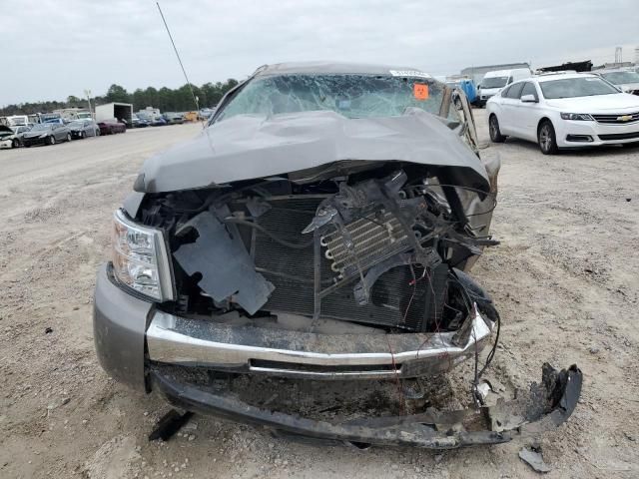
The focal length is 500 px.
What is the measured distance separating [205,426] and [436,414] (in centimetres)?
117

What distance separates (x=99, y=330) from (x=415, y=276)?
1.48 meters

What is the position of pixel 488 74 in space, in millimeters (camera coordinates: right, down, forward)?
(8734, -8528, 25750)

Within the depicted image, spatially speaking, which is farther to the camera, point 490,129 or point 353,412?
point 490,129

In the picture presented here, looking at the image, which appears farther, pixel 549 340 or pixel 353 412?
pixel 549 340

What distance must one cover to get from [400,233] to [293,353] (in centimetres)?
77

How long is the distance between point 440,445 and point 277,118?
2.01 metres

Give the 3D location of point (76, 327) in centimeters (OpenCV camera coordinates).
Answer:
(-176, 64, 362)

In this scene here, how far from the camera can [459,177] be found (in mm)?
2396

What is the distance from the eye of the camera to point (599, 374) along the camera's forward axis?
288cm

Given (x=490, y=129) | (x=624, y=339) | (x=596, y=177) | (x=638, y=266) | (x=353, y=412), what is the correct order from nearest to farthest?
(x=353, y=412) < (x=624, y=339) < (x=638, y=266) < (x=596, y=177) < (x=490, y=129)

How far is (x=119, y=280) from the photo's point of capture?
234 cm

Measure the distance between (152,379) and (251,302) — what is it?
0.53m

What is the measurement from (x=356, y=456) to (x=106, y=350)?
124 centimetres

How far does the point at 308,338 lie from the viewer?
2.14m

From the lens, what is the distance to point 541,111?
10.0 meters

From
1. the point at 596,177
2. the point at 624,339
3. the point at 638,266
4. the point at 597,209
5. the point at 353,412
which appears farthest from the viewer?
the point at 596,177

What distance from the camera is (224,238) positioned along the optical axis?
93.4 inches

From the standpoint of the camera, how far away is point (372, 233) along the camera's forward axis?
92.4 inches

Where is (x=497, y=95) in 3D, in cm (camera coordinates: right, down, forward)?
(440, -356, 1232)

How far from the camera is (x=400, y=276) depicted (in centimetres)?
241

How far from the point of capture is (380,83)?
12.7 feet
